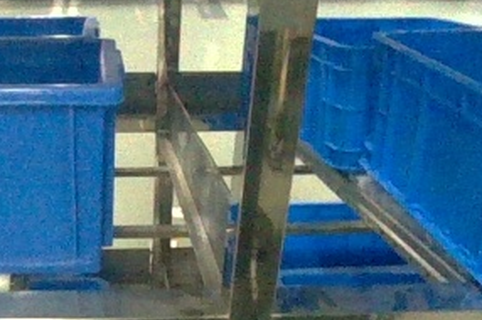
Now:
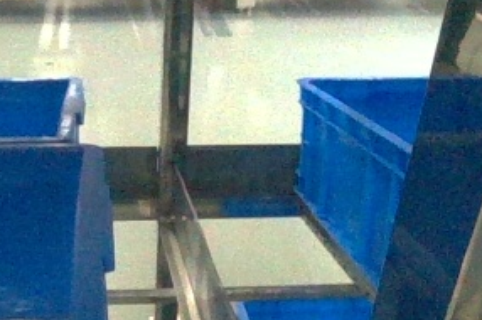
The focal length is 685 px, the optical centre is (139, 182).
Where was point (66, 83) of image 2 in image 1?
[83, 19]
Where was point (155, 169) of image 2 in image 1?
[154, 91]
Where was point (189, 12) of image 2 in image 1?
out of view
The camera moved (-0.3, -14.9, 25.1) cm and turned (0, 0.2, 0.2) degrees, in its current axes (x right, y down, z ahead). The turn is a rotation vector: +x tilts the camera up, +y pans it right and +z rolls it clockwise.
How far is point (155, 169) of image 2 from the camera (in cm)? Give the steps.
Same point in image 1: (154, 91)
Lens distortion: small
With the camera's turn undone = (154, 91) rotated by (0, -0.2, -0.2) degrees = (151, 91)
Disparity in y = 91 − 169 = -78 px
Pixels from centre = 91 − 182 = -91 px
Depth = (focal length × move down − pixels from centre × move ahead) ÷ disparity = (685 × (-14.9) − (-91) × 25.1) ÷ (-78) = (-10206.5 − (-2284.1)) ÷ (-78) = -7922.4 ÷ (-78) = 101.6 cm
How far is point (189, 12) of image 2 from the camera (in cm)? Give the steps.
Same point in image 1: out of view, so can't triangulate
Depth by eye ≈ 88.6 cm
